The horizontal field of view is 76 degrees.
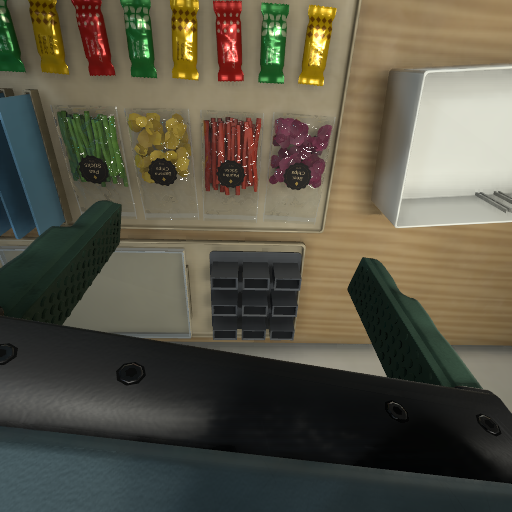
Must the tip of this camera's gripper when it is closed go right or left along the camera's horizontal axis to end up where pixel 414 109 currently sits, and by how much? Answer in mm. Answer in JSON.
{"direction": "right", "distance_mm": 189}

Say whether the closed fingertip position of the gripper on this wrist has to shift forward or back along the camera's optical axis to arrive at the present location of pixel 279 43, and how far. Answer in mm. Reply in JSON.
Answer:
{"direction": "forward", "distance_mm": 253}

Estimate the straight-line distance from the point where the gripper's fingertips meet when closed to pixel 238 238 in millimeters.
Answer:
415

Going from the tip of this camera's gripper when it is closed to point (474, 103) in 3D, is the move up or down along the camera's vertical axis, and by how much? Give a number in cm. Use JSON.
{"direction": "up", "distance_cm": 21.3}

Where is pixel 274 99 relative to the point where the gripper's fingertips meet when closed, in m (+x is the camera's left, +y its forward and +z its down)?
(-0.031, 0.299, -0.214)

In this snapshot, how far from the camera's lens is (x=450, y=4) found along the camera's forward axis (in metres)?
0.407

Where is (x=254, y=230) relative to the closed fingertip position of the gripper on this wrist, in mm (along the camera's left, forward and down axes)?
(-3, 391, -40)

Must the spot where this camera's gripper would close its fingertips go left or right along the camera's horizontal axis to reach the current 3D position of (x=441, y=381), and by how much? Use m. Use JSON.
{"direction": "right", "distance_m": 0.059}

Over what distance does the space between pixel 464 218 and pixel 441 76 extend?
0.644ft

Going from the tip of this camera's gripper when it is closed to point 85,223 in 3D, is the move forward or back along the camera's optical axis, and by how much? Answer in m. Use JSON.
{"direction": "back", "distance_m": 0.035}

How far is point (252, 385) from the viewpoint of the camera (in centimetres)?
6.0

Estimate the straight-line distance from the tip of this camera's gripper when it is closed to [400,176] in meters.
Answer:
0.347

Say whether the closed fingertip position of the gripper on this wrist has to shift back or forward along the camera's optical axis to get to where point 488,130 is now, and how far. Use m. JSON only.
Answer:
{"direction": "forward", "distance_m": 0.329}

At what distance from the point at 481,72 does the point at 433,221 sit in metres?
0.209

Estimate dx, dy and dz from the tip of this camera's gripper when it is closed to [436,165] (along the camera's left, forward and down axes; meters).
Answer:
(-0.285, 0.354, -0.137)

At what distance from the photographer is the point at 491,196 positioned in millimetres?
526

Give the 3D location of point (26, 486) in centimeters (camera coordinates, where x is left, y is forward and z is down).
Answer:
(2.7, 3.9, 2.7)

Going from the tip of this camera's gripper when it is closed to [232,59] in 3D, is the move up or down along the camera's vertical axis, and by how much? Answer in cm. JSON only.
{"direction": "up", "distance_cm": 24.6}

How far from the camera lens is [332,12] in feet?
1.306

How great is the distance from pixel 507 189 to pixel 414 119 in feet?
0.899
